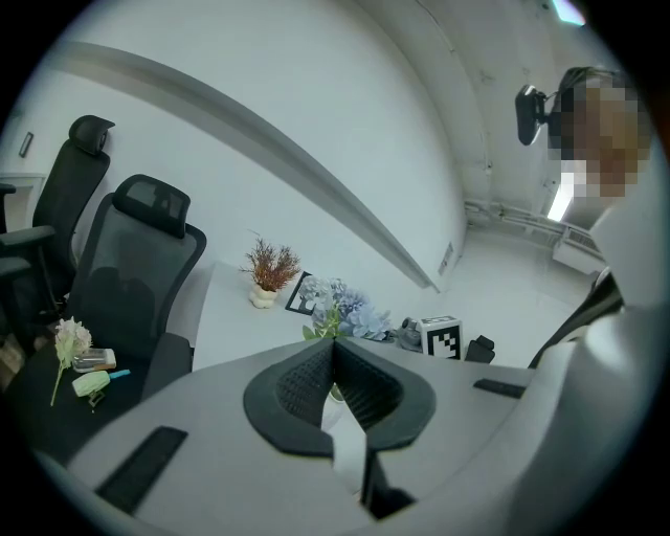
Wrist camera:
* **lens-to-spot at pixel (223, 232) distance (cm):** 73.6
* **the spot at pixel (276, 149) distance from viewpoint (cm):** 73.1
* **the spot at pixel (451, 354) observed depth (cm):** 16.5
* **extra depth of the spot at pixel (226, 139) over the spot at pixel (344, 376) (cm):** 49.3
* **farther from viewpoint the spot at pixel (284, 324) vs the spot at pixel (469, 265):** spot at pixel (469, 265)
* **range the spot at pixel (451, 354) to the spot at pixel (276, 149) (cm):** 105.3
